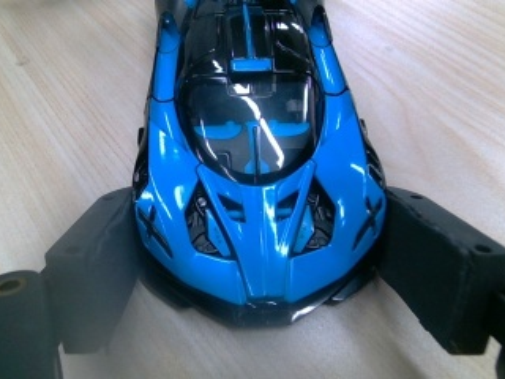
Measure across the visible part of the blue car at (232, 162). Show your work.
Actual size ≈ 6.0 cm
Edge pixels: (136, 162), (377, 162)
Size in pixels = 377 - 136 = 241 px
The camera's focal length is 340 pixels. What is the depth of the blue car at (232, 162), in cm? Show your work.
Distance from the camera = focal length · actual size / size in pixels = 340 · 6.0 / 241 = 8.5 cm
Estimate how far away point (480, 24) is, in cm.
15.8
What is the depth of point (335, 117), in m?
0.089
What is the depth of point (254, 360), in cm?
9.1
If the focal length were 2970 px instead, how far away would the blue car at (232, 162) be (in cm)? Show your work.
Distance from the camera = focal length · actual size / size in pixels = 2970 · 6.0 / 241 = 73.9 cm
